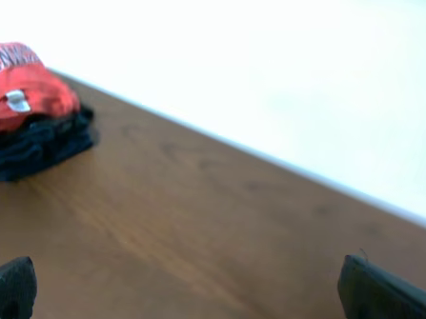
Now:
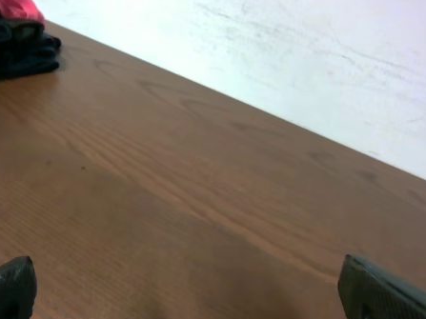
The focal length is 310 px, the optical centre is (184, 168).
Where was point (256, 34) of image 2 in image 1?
[262, 99]
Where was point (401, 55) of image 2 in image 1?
[397, 121]
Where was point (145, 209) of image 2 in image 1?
[166, 291]
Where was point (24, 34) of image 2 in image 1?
[64, 129]
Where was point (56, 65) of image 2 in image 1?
[91, 143]
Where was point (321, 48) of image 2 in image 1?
[322, 112]
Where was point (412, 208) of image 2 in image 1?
[409, 263]
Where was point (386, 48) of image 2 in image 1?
[382, 114]
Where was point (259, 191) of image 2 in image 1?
[262, 261]
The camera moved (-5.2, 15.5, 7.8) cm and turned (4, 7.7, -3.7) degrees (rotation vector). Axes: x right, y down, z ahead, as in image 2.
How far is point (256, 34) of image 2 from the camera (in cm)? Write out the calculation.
In image 1: (262, 99)
Lens distortion: small
Corrected for the turn = (262, 99) rotated by (-4, -7.7, 3.7) degrees = (222, 126)
Shift in y = 126 - 34 = 92 px
Pixels from centre = 126 - 168 = -42 px
Depth = (focal length * move down - pixels from centre * move ahead) / shift = (310 * 15.5 - (-42) * 7.8) / 92 = (4805 - (-327.6)) / 92 = 5132.6 / 92 = 55.8 cm
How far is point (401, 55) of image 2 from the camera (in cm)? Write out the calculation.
In image 1: (397, 121)
Lens distortion: small
Corrected for the turn = (397, 121) rotated by (-4, -7.7, 3.7) degrees = (341, 157)
Shift in y = 157 - 55 = 102 px
Pixels from centre = 157 - 168 = -11 px
Depth = (focal length * move down - pixels from centre * move ahead) / shift = (310 * 15.5 - (-11) * 7.8) / 102 = (4805 - (-85.8)) / 102 = 4890.8 / 102 = 47.9 cm
